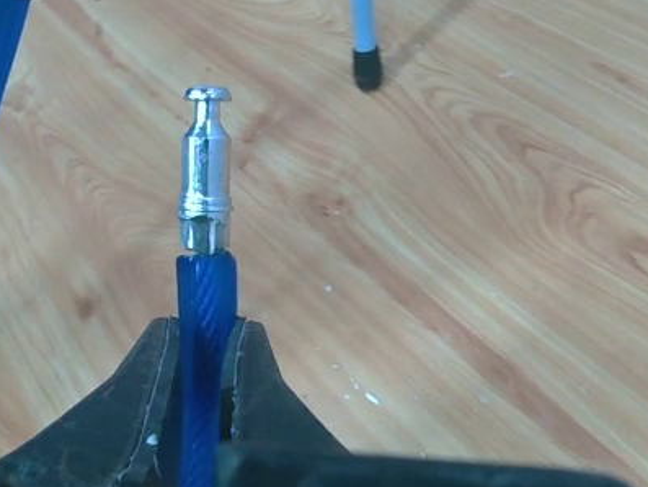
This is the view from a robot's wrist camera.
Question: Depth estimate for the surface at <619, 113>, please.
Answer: about 41.7cm

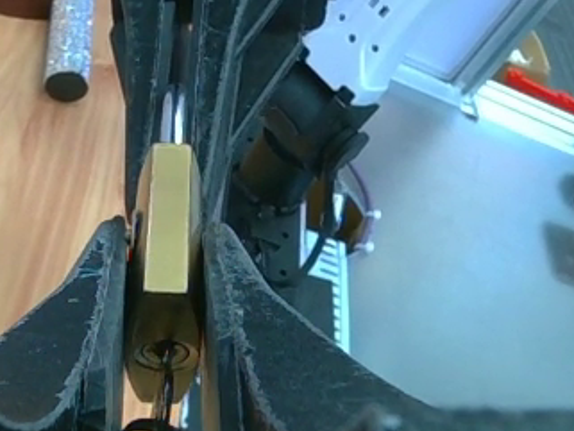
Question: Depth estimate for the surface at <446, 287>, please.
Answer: about 73.8cm

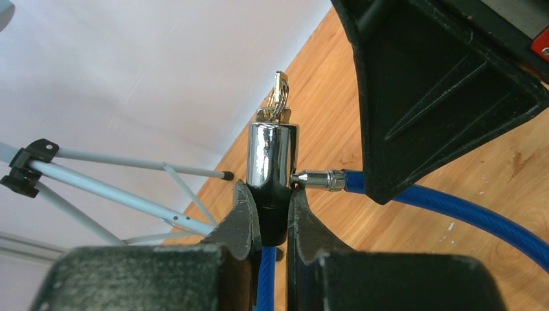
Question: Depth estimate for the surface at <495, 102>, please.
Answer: about 9.8cm

